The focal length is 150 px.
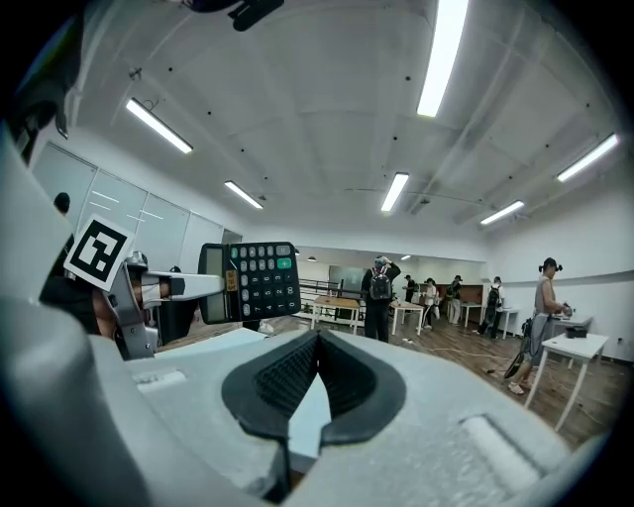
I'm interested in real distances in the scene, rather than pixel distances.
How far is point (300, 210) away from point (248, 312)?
15.624 ft

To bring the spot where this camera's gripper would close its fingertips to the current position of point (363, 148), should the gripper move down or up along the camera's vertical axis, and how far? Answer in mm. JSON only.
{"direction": "up", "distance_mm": 2078}

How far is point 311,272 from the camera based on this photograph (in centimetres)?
734.2

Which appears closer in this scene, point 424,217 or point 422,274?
point 424,217

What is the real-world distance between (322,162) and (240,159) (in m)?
1.869

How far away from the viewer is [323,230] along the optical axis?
447.7cm

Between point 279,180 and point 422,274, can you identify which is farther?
point 422,274

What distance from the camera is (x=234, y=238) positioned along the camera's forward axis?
14.904 ft

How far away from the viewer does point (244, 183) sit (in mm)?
3736

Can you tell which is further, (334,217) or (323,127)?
(334,217)

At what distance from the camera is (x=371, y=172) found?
3.017 m

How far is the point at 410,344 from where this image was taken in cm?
266.5

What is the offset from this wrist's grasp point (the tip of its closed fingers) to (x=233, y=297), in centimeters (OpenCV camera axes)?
(-12.0, 0.9, 9.6)

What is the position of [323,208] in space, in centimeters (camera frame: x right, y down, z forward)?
(15.8, -149.1, 455.0)

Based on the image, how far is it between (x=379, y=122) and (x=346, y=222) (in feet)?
9.242

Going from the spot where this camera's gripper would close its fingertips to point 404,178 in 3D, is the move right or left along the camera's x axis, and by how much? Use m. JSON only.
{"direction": "right", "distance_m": 1.251}

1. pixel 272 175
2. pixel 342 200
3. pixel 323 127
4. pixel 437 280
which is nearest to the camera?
pixel 323 127

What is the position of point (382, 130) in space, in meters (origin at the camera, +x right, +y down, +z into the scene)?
(1.052, -2.060, 1.912)

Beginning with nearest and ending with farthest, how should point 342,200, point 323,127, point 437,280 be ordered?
1. point 323,127
2. point 342,200
3. point 437,280

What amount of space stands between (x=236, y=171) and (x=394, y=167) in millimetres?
3737

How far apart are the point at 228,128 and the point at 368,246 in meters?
4.295

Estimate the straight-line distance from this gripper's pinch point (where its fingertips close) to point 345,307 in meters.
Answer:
3.081

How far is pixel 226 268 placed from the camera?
207mm

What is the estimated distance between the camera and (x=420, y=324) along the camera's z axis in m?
3.178

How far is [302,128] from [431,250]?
4.439 m

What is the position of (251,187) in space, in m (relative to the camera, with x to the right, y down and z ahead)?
(-1.956, -1.998, 3.933)

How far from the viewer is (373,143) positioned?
7.290 ft
